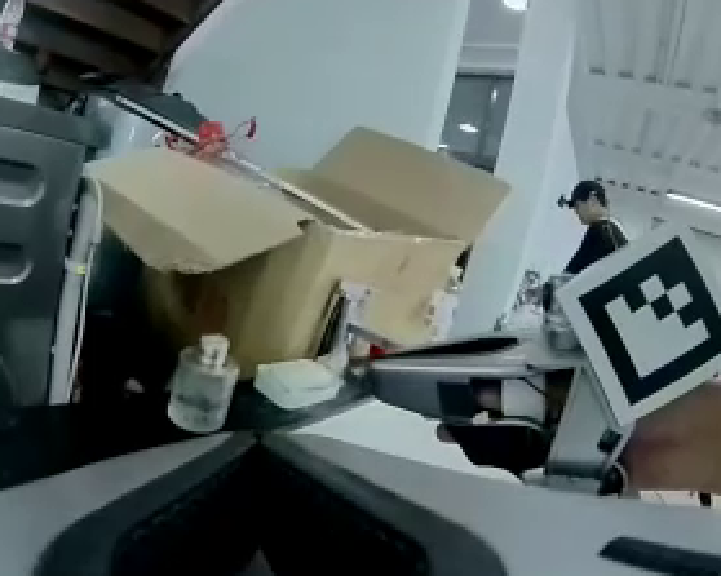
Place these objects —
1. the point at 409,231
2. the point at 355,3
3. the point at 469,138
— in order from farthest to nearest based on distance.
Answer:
the point at 469,138, the point at 355,3, the point at 409,231

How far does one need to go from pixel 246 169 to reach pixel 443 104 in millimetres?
763

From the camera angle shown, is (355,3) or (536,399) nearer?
(536,399)

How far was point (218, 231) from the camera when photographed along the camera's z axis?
1.529ft

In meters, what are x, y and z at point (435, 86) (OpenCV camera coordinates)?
(0.268, -0.652, 1.199)

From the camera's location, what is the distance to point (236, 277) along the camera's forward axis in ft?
2.134

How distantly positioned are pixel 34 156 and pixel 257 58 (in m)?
1.630

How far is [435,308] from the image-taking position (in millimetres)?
940

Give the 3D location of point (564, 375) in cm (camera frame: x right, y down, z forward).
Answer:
(9.7, 4.2, 18.3)

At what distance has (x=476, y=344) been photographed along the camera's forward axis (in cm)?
23.6

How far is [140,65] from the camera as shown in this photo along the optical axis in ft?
6.237

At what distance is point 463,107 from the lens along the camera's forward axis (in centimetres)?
584.3

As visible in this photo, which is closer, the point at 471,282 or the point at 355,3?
the point at 355,3

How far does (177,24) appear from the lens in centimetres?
171.2

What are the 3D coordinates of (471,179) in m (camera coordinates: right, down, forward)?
(0.327, -0.305, 1.109)

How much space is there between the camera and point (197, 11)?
1648 mm

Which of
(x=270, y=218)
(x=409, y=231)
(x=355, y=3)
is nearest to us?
(x=270, y=218)

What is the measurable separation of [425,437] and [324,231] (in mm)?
341

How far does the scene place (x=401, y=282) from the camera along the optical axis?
79.8 cm

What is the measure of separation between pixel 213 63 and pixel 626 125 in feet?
14.423

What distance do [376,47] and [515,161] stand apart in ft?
3.217

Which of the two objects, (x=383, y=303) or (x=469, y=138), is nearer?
(x=383, y=303)

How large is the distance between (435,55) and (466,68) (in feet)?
17.826
